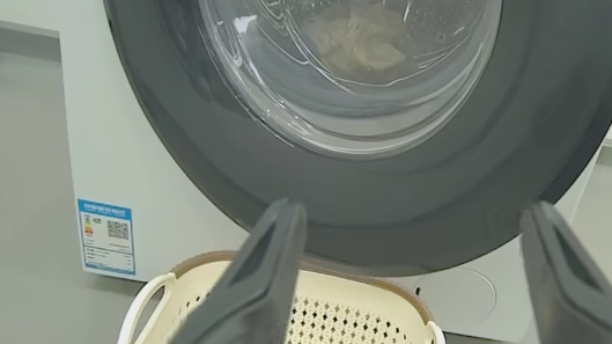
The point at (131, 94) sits 64.9cm from the camera.
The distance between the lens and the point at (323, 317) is 69.3cm.
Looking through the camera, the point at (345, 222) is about 49.7cm away.
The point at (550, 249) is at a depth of 8.7cm.
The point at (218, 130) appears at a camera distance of 59.6cm.
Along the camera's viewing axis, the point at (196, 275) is 66.0cm out.
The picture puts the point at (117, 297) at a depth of 80.5cm.
